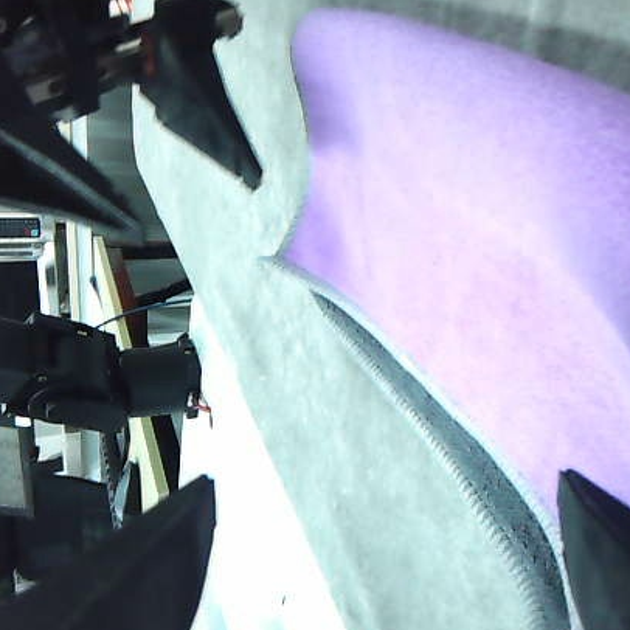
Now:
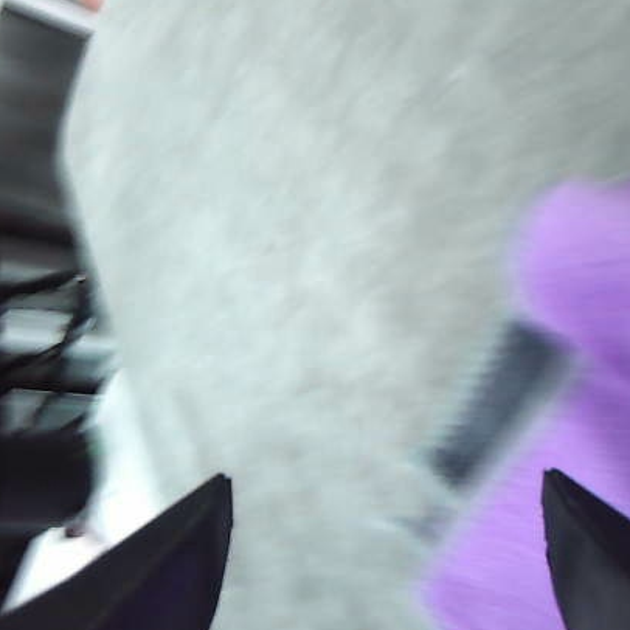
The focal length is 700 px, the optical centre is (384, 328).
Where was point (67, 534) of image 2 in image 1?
[194, 414]
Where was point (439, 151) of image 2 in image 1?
[286, 46]
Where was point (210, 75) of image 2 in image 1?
hidden
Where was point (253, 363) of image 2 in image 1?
[245, 235]
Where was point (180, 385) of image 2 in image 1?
[219, 276]
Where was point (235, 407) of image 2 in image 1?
[243, 269]
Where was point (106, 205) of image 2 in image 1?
[164, 183]
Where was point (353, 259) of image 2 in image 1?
[268, 137]
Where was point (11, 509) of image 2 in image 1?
[144, 400]
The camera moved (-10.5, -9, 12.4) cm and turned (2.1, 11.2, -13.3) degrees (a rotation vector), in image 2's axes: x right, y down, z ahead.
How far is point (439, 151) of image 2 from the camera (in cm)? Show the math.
In image 1: (286, 46)
Lens distortion: small
With the camera's turn undone = (286, 46) rotated by (-2.1, -11.2, 13.3) degrees = (212, 34)
Disparity in x = 212 − 439 = -227 px
Pixels from centre = 212 − 384 = -172 px
Depth = (focal length × move right − pixels from centre × move ahead) / disparity = (700 × (-10.5) − (-172) × 12.4) / (-227) = (-7350 − (-2132.8)) / (-227) = -5217.2 / (-227) = 23.0 cm
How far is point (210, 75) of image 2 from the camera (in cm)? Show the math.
In image 1: hidden, so can't triangulate
Depth ≈ 40.1 cm
